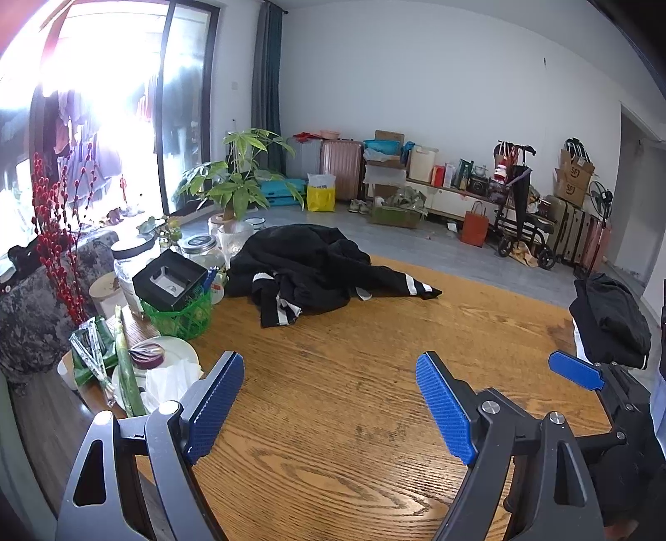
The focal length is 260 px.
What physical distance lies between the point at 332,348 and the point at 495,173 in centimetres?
204.3

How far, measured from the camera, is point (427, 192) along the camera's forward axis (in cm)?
213.3

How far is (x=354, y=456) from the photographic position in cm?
25.0

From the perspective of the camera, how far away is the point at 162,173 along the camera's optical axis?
171.4cm

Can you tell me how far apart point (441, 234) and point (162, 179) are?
2487mm

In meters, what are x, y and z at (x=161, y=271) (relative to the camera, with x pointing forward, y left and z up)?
(0.381, 0.299, 0.022)

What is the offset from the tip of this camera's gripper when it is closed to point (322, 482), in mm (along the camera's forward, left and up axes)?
(90, 9, -184)

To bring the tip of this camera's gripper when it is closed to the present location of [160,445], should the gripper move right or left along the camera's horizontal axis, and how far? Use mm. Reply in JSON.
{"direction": "left", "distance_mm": 50}

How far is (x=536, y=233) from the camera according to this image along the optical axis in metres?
1.71

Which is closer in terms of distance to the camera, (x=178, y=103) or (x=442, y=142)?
(x=178, y=103)

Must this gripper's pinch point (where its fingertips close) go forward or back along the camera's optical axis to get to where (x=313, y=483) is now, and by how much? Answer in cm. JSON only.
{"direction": "forward", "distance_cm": 8.9}

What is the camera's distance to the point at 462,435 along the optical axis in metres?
0.07

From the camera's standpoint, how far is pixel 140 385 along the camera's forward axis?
0.886 feet

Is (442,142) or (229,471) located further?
(442,142)

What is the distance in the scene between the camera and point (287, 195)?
2.41 metres

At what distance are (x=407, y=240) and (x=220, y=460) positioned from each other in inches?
74.47

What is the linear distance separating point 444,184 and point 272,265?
2.14 metres

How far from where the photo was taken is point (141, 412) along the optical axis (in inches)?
8.93

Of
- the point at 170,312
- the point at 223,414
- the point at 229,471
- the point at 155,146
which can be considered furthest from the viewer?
the point at 155,146

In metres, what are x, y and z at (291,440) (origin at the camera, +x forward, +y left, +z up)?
(0.265, 0.047, -0.188)

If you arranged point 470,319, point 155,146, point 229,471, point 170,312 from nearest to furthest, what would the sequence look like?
point 229,471, point 170,312, point 470,319, point 155,146

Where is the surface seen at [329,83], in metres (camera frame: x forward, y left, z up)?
(2.141, 0.019, 2.163)

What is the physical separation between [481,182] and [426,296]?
81.72 inches

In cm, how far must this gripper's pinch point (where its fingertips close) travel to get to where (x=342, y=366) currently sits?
25.7

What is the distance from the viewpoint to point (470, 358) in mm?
395

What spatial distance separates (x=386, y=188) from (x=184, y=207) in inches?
74.93

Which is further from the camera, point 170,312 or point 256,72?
point 256,72
